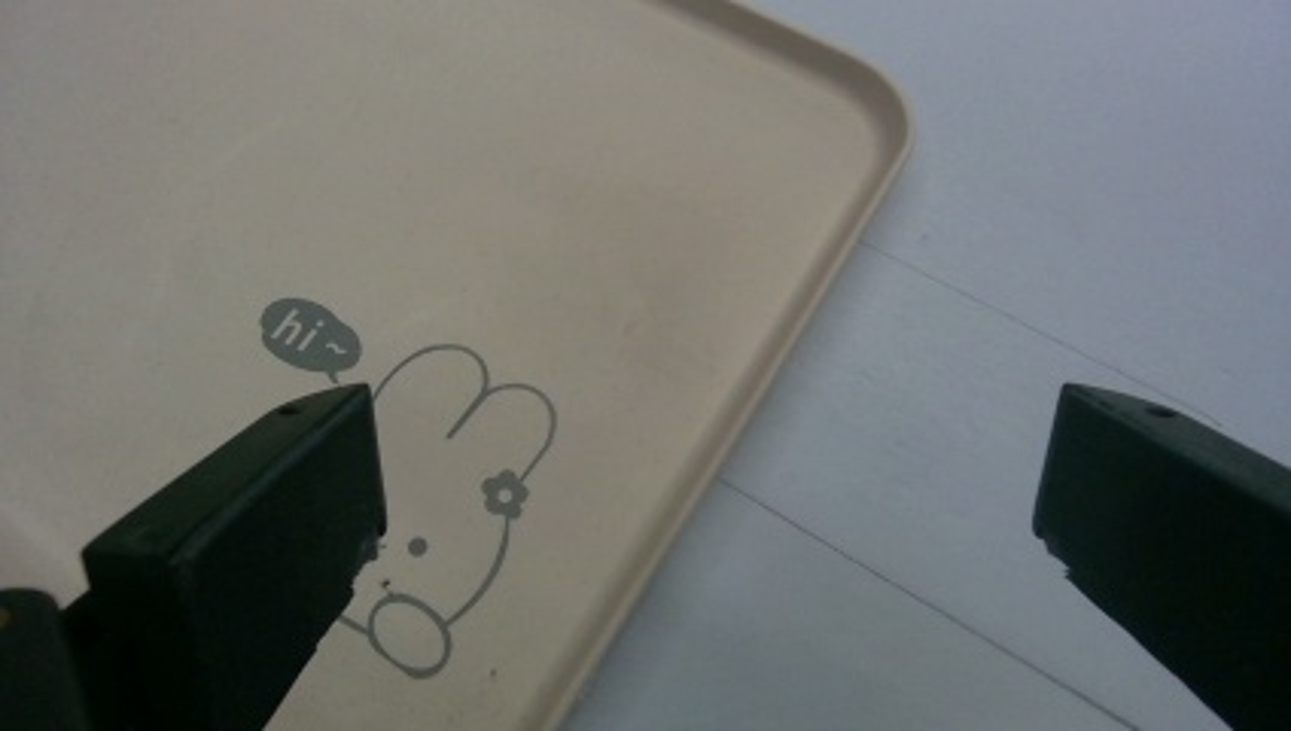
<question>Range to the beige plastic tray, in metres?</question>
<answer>0.20 metres</answer>
